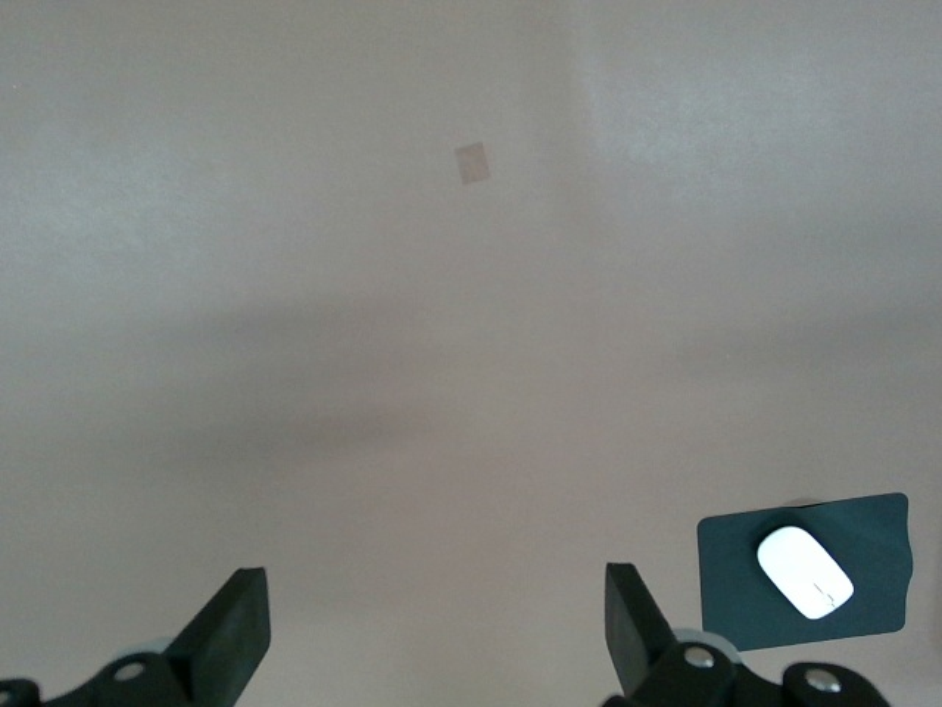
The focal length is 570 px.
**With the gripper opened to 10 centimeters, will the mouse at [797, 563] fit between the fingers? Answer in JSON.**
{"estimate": true}

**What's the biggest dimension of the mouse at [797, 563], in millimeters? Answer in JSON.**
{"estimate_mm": 103}

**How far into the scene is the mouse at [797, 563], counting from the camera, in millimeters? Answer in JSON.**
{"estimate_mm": 541}

